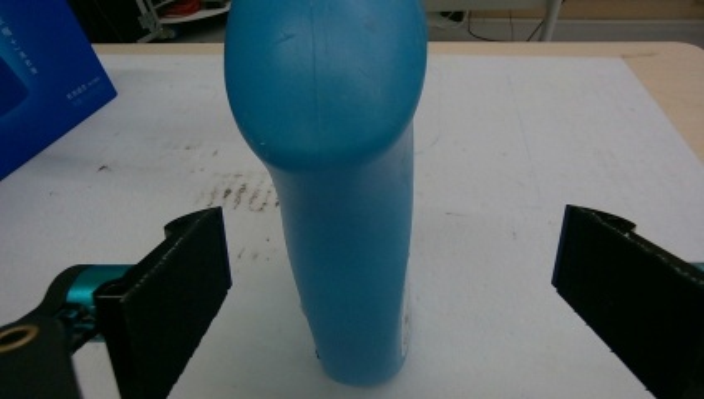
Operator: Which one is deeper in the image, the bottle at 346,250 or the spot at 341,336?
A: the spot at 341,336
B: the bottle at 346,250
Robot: A
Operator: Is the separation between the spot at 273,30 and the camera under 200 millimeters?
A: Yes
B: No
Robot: A
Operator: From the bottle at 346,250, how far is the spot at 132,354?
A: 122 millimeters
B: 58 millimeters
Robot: B
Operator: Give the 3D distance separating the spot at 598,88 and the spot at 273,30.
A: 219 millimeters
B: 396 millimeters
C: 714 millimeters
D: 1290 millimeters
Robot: B
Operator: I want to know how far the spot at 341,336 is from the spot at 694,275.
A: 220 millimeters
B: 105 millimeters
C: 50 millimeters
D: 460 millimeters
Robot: B
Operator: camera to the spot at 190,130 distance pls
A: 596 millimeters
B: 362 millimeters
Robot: B
